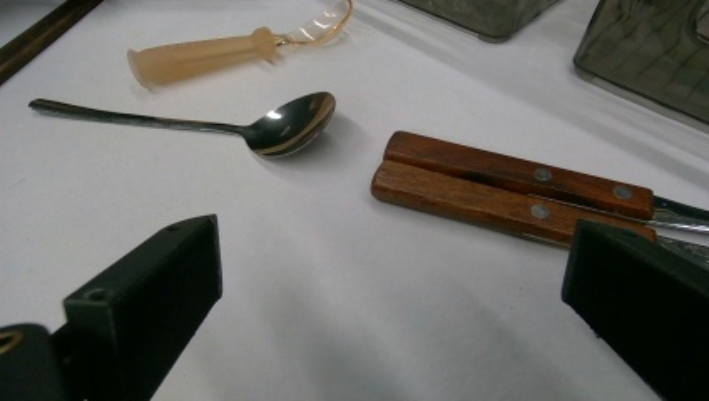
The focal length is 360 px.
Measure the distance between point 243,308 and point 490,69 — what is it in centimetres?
16.3

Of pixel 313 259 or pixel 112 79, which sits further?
pixel 112 79

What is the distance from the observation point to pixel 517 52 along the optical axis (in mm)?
193

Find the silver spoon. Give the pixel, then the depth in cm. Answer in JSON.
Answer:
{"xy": [288, 126], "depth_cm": 15.8}

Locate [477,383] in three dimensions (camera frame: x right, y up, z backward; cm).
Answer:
(3.6, -5.4, -10.6)

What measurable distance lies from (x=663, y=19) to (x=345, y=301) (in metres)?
0.16

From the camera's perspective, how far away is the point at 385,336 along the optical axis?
0.381 ft

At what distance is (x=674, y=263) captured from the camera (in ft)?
0.21

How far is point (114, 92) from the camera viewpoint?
8.24 inches

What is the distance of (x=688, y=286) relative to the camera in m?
0.06

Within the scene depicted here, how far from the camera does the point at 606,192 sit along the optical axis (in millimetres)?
128

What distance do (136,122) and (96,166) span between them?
3.1 centimetres

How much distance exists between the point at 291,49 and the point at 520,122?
0.14 m

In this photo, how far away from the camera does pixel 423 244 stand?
13.3 cm

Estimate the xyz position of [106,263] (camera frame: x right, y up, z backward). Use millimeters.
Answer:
(-98, -25, -142)

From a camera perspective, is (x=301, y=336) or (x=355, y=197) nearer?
(x=301, y=336)

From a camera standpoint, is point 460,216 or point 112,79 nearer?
point 460,216

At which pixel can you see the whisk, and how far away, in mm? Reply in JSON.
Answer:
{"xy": [201, 54], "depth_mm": 202}

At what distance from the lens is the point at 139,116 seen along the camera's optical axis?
0.629 feet
